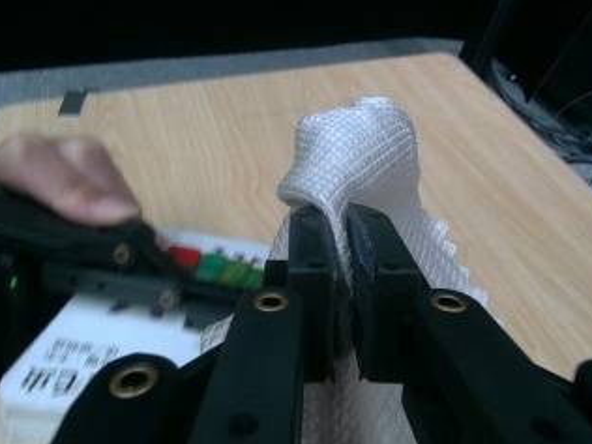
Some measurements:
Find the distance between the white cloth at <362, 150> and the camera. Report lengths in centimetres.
12.1 centimetres.
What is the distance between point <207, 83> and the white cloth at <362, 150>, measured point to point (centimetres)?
42.3 centimetres.
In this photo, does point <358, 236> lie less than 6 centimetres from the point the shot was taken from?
No.
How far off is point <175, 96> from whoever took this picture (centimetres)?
47.3 centimetres.
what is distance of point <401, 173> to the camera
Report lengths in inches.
5.6 inches.
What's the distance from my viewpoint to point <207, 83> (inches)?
19.5 inches.
